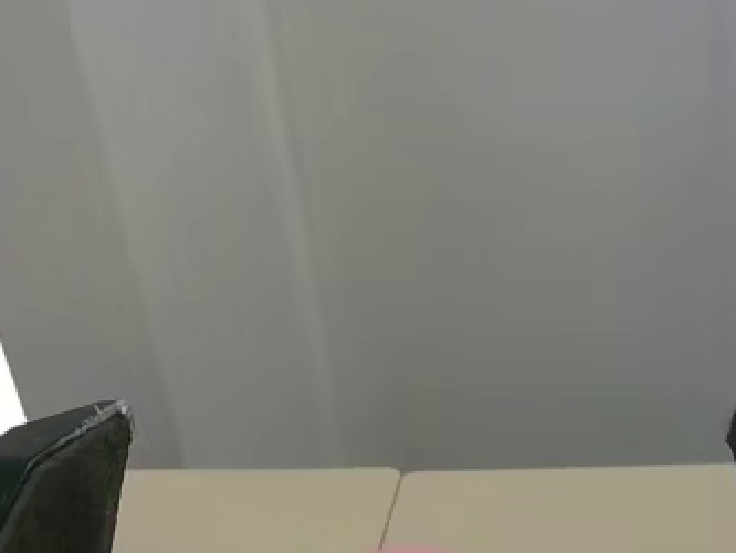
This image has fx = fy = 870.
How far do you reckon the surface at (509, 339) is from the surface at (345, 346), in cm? 15.8
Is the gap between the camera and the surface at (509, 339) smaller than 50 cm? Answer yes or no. No.
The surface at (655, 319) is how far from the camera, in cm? 80.3
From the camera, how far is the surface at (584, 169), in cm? 78.2
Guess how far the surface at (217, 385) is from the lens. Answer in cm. 88.5
